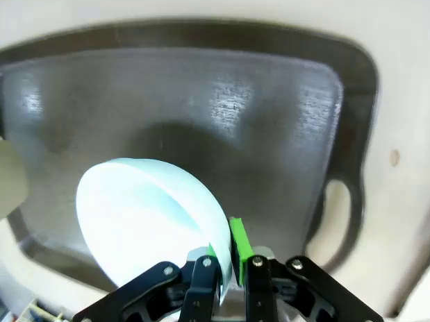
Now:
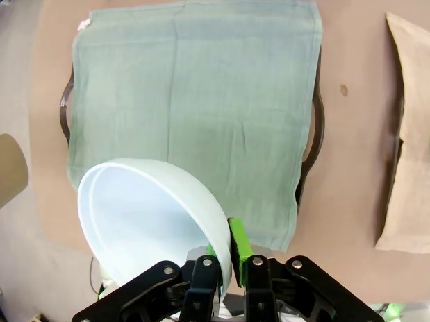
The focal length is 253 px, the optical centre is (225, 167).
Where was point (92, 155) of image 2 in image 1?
[32, 220]
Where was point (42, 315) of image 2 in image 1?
[37, 300]
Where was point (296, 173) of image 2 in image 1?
hidden
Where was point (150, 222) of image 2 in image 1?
out of view
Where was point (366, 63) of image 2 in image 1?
out of view
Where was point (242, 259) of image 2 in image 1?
on the gripper
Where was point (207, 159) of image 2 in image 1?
hidden
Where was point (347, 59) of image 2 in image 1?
[409, 104]
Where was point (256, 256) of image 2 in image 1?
on the gripper
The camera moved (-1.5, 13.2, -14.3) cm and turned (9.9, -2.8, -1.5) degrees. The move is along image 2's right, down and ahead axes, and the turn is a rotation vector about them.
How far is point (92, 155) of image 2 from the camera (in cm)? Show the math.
Match in image 1: (32, 220)
Lens distortion: too large to triangulate
Depth ≈ 40.7 cm
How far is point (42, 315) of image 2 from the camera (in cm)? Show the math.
Match in image 1: (37, 300)
Lens distortion: too large to triangulate
Depth ≈ 219.2 cm
